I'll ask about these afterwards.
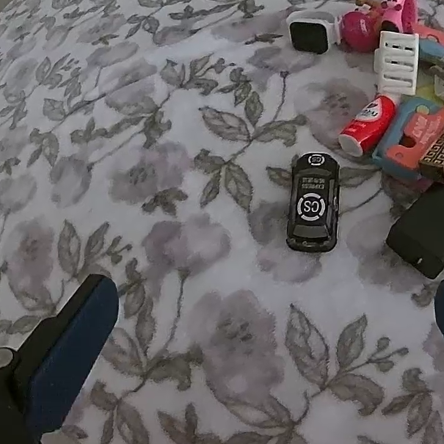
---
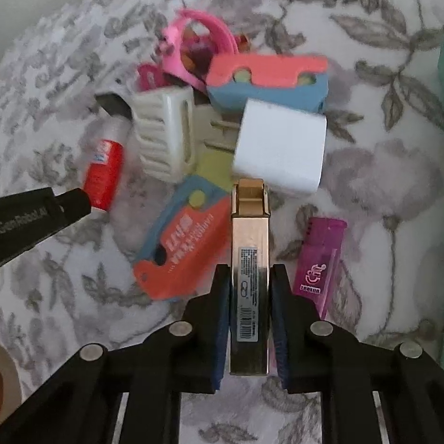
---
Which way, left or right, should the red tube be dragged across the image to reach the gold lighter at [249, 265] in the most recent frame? right
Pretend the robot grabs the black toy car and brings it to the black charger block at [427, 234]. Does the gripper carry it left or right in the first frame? right
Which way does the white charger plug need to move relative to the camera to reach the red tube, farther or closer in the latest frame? farther
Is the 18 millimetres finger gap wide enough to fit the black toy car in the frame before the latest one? no
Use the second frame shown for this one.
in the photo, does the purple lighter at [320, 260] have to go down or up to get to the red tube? up
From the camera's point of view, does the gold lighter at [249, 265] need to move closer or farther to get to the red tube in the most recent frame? farther
